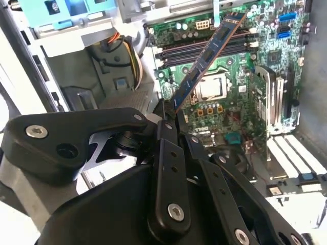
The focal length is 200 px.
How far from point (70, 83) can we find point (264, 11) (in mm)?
298

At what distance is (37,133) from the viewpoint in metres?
0.068

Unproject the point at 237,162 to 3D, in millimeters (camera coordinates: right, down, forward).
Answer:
(117, 64, 321)

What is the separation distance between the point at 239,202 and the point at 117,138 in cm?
6.7

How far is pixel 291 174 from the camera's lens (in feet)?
1.026

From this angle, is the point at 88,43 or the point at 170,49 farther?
the point at 170,49

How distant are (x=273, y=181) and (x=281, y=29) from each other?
9.12 inches

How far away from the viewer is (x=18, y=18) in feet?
0.597

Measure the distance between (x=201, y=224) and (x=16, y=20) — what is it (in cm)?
22.6

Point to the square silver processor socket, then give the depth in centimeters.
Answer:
[210, 88], 35.9 centimeters

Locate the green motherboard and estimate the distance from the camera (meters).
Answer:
(245, 76), 0.352 meters

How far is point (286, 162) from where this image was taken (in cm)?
34.0

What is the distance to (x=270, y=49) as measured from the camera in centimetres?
32.8

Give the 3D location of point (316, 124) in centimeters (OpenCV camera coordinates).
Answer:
(25.6, 0.3, 33.5)

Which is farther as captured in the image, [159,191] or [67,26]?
[67,26]

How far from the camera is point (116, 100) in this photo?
332 mm

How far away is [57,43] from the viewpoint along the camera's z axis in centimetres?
19.6

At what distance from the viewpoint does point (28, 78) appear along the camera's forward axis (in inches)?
8.04

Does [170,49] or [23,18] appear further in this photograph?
[170,49]
